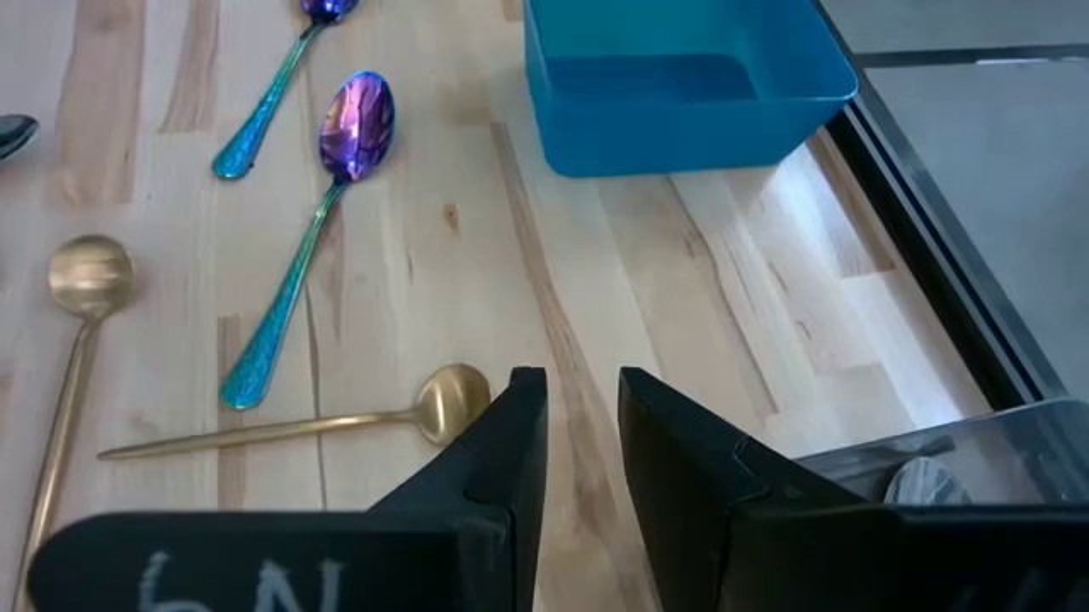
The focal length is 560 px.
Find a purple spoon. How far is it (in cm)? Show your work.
Pixel: (358, 128)
Edge pixels: (252, 407), (379, 75)
Size in the image = √((379 − 252)² + (407 − 75)²) = 355 px
True size ≈ 19.6 cm
Depth = focal length × true size ÷ size in the image = 560 × 19.6 ÷ 355 = 30.9 cm
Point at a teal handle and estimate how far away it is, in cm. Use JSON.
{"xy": [247, 381], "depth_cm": 26.6}
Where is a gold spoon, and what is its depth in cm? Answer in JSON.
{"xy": [455, 393], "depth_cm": 27.1}
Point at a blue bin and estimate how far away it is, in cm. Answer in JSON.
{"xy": [683, 85], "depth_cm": 39.9}
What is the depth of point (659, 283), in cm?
32.1
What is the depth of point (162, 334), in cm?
27.3
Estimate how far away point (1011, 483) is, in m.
0.276
